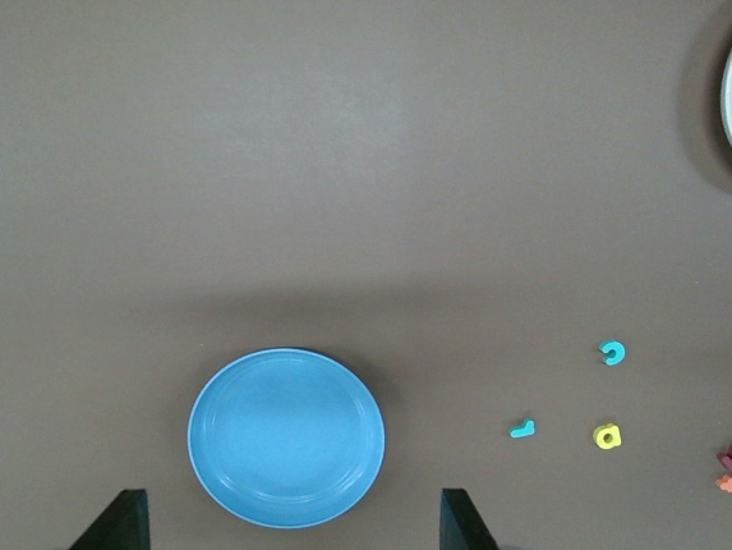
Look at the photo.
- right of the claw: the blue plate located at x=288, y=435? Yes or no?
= no
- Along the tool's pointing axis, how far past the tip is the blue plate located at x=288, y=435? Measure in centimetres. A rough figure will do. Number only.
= 34
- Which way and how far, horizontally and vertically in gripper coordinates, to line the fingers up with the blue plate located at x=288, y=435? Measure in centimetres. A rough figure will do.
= left by 3, down by 10
